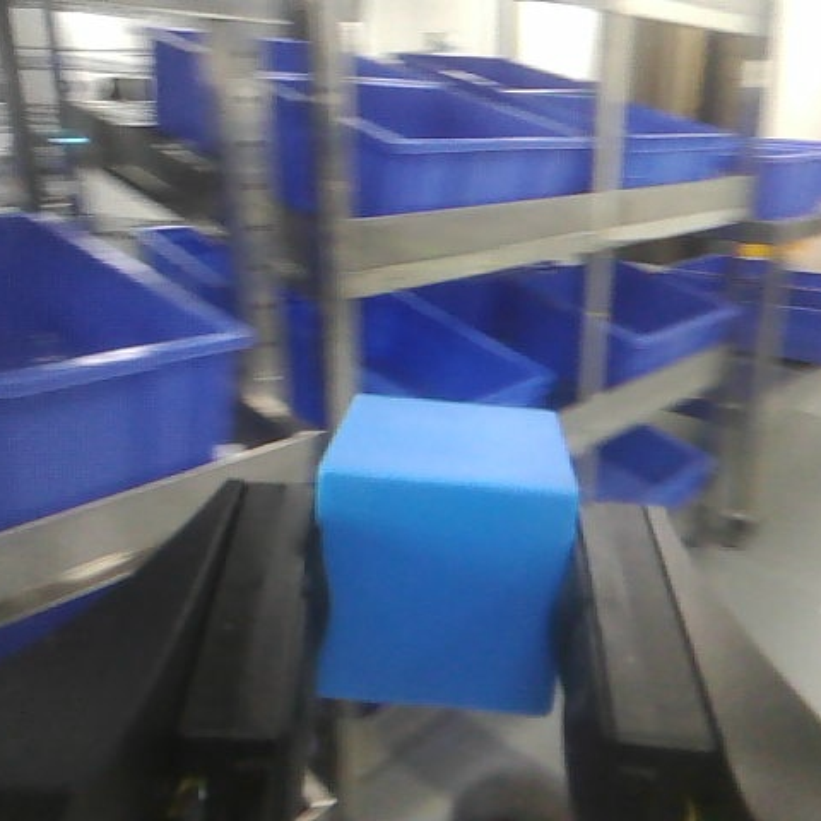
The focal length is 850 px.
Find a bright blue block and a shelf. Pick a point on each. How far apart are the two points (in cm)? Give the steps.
Bright blue block: at (445, 551), depth ≈ 10.6 cm
Shelf: at (462, 231), depth ≈ 117.4 cm
Gap in the image plane ≈ 22.0 cm
Depth gap = 117.4 - 10.6 = 106.8 cm
Straight-line distance = √(gap in the image plane² + depth gap²) = √(22.0² + 106.8²) = 109.0 cm
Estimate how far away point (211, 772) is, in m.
0.07
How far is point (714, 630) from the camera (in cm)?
8.8
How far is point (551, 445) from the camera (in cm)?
11.7
